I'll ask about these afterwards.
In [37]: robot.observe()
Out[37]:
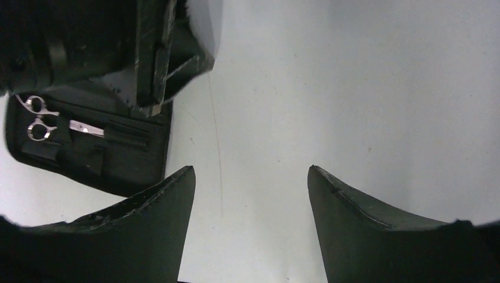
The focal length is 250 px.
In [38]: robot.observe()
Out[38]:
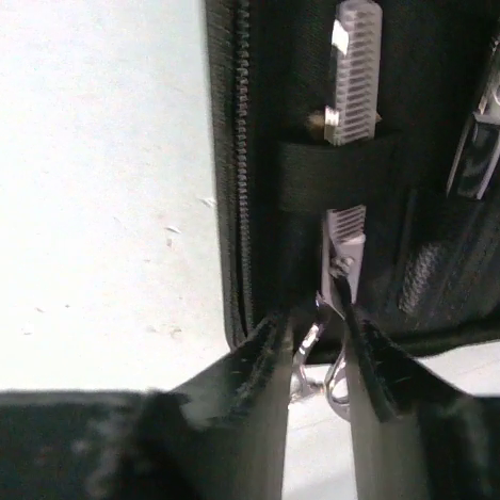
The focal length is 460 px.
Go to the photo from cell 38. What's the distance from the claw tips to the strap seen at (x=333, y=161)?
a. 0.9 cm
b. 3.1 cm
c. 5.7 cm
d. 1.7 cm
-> c
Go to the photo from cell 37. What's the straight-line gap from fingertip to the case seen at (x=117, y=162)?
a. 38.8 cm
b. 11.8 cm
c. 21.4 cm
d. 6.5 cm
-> c
